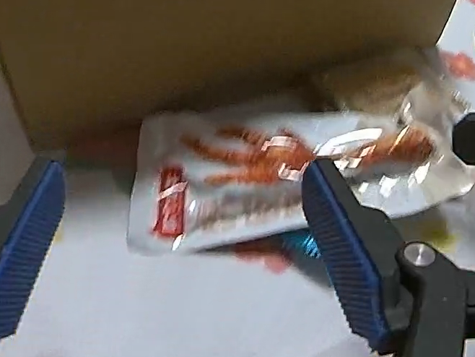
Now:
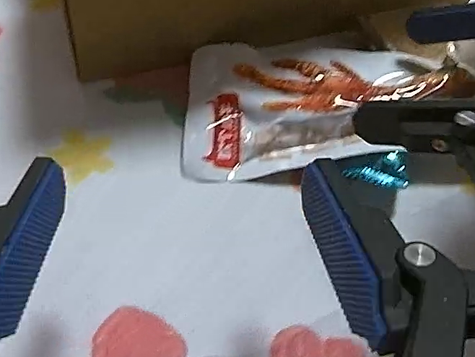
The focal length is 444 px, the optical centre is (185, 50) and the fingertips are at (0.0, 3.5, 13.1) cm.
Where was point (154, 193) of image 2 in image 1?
[103, 261]
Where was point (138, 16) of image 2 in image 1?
[82, 94]
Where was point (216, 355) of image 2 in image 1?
out of view
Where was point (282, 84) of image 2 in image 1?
[226, 156]
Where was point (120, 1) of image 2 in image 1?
[62, 82]
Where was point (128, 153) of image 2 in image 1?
[77, 225]
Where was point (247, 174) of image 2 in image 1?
[191, 245]
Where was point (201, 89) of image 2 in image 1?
[147, 159]
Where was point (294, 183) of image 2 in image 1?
[237, 253]
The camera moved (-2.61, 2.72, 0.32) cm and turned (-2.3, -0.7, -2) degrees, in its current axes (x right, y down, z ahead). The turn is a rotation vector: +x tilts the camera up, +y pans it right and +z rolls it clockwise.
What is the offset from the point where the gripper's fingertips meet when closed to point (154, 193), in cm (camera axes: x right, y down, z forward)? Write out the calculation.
In image 1: (103, 261)
Lens distortion: too large to triangulate
Depth by eye ≈ 18.9 cm
Right of the camera ≈ -1.4 cm
Down from the camera ≈ 6.3 cm
From the fingertips = (right, down, depth) - fingertips = (-1.4, 6.3, 18.9) - (0.0, 3.5, 13.1) = (-1.4, 2.8, 5.8) cm
Would the fingertips close on that exact spot? no
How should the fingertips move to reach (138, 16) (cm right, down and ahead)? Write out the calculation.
In image 1: (82, 94)
Lens distortion: small
Corrected for the turn = (82, 94) rotated by (2.3, 0.7, 2) degrees = (87, 72)
Disparity in y = 72 - 16 = 56 px
Pixels from centre = 72 - 50 = 22 px
Depth = (focal length × move down - pixels from centre × move ahead) / disparity = (444 × 2.72 - 22 × 0.32) / 56 = (1207.68 - 7.04) / 56 = 1200.64 / 56 = 21.4 cm
Right of the camera = (x - centre x) × depth / focal length = (138 - 185) × 21.4 / 444 = -2.3 cm
Down from the camera = (y - centre y) × depth / focal length = (16 - 50) × 21.4 / 444 = -1.6 cm
From the fingertips = (right, down, depth) - fingertips = (-2.3, -1.6, 21.4) - (0.0, 3.5, 13.1) = (-2.3, -5.1, 8.3) cm
Would the fingertips close on that exact spot? no
